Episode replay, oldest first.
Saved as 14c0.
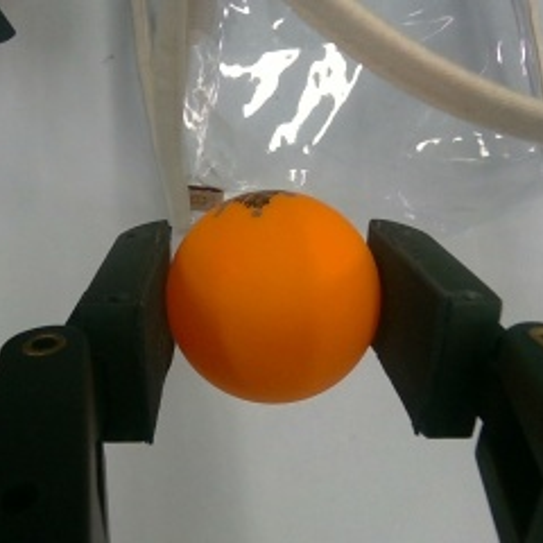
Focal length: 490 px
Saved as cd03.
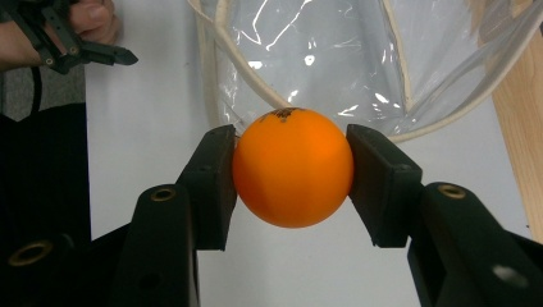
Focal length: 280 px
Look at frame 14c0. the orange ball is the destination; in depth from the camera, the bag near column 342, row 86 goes closer
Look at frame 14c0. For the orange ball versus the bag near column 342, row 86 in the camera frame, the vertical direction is down.
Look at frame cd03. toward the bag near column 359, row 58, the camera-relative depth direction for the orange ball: farther
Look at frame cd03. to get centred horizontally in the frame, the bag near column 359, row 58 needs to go left.
